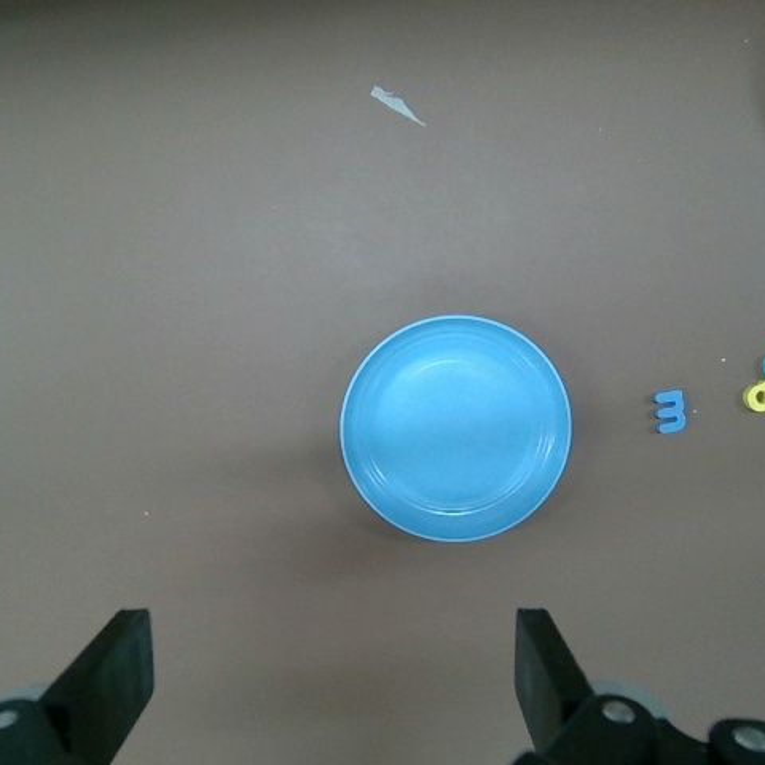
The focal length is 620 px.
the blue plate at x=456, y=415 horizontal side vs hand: right
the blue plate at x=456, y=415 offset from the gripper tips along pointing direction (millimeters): 383
